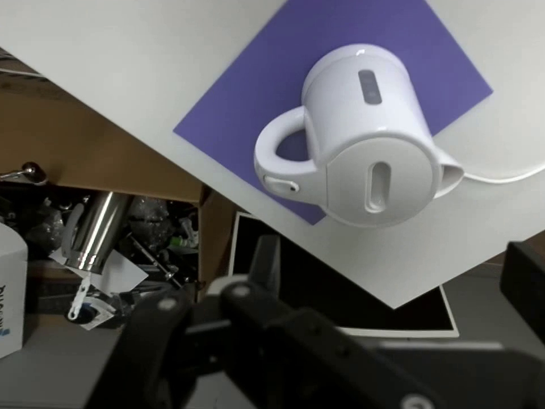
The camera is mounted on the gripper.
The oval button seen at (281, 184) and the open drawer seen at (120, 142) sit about 75.9cm from each other.
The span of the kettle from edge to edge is 17.0cm.
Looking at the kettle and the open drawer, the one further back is the open drawer.
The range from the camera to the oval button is 39.5cm.
